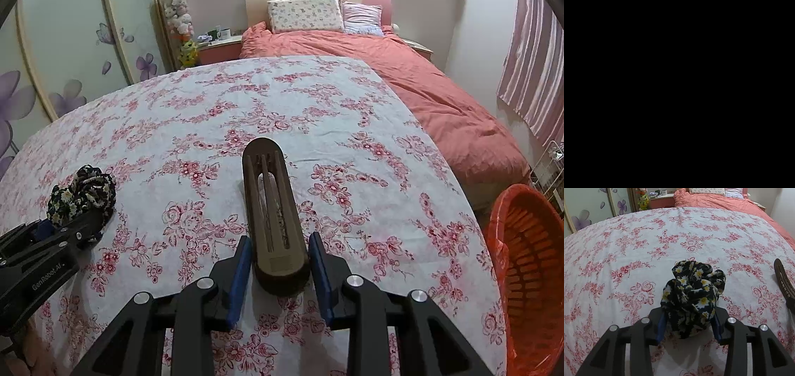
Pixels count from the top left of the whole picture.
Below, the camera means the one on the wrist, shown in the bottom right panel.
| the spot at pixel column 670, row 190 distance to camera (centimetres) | 152.7 |
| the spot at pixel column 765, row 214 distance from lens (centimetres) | 102.0 |
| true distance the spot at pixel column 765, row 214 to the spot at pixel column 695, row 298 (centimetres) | 182.2 |
